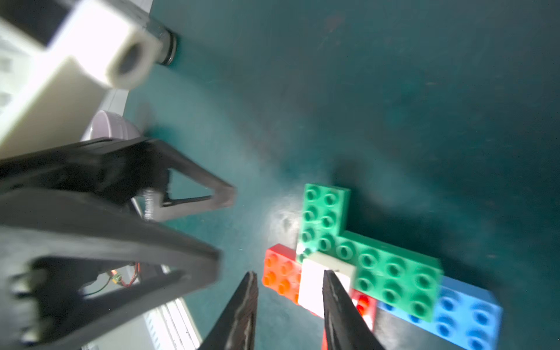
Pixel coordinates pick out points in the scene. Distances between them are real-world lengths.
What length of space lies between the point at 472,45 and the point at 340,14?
11.2cm

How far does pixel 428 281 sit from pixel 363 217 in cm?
6.4

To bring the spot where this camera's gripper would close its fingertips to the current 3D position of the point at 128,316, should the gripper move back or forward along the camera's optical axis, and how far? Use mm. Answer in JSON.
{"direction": "back", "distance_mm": 19}

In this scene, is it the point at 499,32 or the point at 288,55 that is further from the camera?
the point at 288,55

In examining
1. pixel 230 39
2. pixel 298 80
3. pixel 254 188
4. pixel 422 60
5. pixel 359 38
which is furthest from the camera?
pixel 230 39

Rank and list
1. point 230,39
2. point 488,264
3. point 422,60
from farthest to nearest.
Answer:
1. point 230,39
2. point 422,60
3. point 488,264

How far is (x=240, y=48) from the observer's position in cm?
26.3

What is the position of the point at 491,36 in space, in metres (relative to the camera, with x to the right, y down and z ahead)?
(0.147, -0.089, 0.136)

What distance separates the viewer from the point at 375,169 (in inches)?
6.79

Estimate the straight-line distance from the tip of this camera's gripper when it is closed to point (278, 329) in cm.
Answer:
16.8

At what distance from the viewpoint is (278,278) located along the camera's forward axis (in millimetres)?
177

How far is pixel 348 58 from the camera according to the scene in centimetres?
18.7

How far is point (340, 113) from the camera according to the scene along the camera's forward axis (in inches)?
7.46

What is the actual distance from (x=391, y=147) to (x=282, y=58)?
0.151 meters

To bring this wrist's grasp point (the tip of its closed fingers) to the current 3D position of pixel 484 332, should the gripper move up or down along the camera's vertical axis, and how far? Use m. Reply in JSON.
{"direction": "down", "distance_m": 0.038}

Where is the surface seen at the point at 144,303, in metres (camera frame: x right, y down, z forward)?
(-0.055, 0.049, 0.078)

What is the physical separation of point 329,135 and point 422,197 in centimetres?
9.1

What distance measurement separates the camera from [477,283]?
13.7cm

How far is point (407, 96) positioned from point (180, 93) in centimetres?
33.7

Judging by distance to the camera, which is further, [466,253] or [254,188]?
[254,188]

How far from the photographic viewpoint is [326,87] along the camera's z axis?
0.198 metres

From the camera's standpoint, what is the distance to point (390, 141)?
167 millimetres

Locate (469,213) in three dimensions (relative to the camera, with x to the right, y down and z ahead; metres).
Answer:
(0.134, 0.027, 0.139)

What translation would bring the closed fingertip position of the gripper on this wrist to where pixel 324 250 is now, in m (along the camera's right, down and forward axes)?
(0.033, 0.006, 0.057)

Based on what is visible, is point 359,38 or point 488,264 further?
point 359,38

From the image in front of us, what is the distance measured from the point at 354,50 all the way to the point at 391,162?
103 millimetres

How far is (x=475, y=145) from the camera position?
0.139 meters
